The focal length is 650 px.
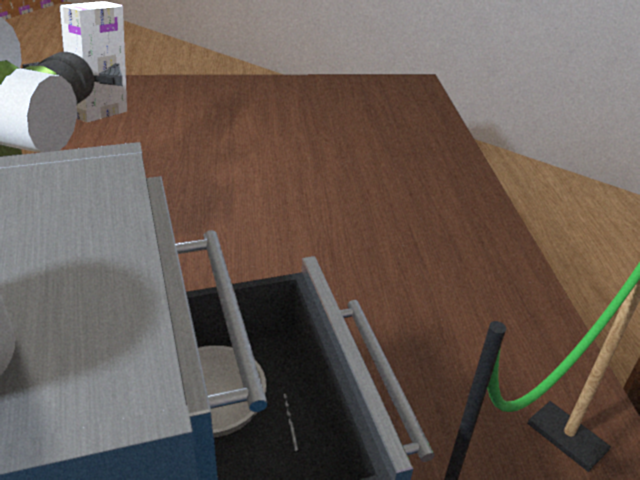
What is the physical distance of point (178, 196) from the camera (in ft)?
4.499

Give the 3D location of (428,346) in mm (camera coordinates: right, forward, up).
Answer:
(179, 1066, -176)

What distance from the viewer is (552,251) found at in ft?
8.405

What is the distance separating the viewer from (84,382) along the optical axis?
0.313 meters

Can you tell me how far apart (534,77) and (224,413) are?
2.751 m

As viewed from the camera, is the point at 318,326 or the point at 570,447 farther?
the point at 570,447

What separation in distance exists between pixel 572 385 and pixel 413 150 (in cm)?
73.1

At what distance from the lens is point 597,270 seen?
8.142 ft

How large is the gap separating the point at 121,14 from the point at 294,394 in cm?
74.8

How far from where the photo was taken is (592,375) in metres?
0.848

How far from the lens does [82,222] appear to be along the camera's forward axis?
412mm

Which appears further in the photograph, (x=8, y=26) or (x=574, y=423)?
(x=574, y=423)

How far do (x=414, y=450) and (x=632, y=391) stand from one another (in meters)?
1.296

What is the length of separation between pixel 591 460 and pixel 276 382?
0.550 meters

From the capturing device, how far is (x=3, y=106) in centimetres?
75.8

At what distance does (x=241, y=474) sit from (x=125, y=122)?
1279 mm

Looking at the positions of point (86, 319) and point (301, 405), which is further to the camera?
point (301, 405)

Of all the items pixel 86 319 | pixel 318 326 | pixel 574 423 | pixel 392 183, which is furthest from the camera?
pixel 392 183

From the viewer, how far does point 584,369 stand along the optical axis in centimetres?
104.2

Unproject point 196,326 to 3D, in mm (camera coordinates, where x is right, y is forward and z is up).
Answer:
(-111, 583, -78)

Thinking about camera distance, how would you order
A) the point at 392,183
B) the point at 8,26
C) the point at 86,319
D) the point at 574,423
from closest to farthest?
1. the point at 86,319
2. the point at 8,26
3. the point at 574,423
4. the point at 392,183

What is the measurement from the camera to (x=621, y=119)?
280.1cm

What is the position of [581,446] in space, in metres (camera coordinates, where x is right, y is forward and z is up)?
(0.368, 0.910, -0.291)
